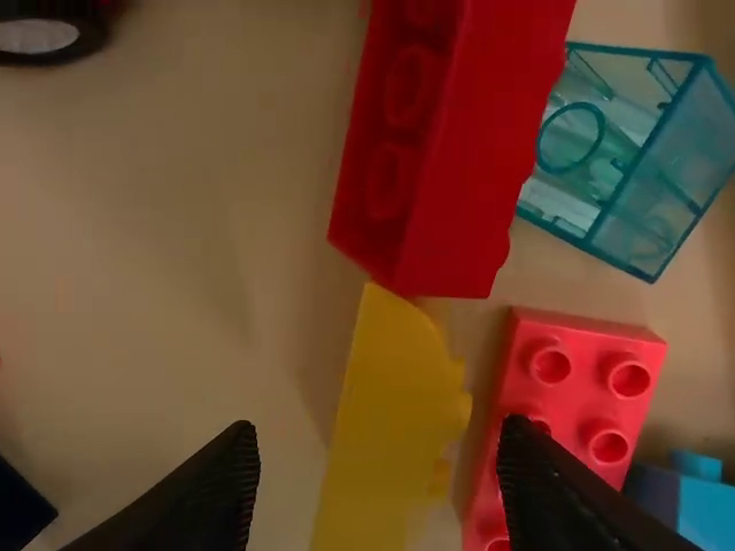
1. What's the distance between the pink-red studded block at (574, 396) and the red block at (464, 173)?
about 58 mm
2. What's the distance between the point at (0, 362) and the point at (458, 310)?
about 131 mm
3. What's the distance between the point at (164, 484) and the point at (253, 195)?
about 65 mm
